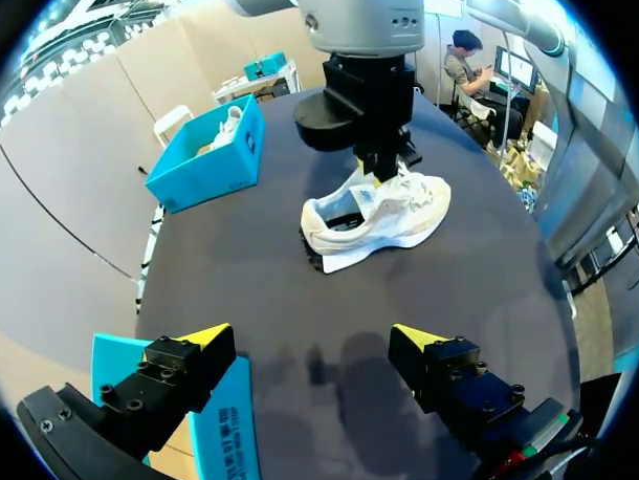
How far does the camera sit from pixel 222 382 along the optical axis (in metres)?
0.226

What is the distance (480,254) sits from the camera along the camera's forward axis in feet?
1.079

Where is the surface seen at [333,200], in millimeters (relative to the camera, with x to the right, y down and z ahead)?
(23, -63, 350)

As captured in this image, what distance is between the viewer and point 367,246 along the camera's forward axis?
1.156ft

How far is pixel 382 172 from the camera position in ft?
0.835

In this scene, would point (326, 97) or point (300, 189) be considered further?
point (300, 189)

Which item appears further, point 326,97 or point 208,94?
point 208,94

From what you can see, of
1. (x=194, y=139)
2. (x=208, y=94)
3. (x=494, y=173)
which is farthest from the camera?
(x=208, y=94)

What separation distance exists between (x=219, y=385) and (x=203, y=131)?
848 mm

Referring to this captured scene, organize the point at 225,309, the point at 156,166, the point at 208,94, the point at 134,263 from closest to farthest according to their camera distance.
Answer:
the point at 225,309
the point at 156,166
the point at 134,263
the point at 208,94

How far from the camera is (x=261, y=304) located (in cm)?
36.3

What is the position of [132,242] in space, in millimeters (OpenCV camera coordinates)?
(-1545, 12, 1354)

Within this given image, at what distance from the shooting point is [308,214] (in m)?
0.303

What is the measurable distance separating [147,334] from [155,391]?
0.502m

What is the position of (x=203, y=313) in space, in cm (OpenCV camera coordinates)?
(-22.3, 14.3, 37.0)

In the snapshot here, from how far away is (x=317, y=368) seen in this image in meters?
0.289

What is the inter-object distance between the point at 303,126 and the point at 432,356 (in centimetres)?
18.7

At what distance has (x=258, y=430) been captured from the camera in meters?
0.241

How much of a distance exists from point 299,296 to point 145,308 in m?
0.405

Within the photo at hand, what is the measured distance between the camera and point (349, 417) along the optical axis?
0.782 ft

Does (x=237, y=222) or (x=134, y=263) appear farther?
(x=134, y=263)

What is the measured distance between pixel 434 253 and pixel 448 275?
0.157 feet

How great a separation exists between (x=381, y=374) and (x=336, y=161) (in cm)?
46.9
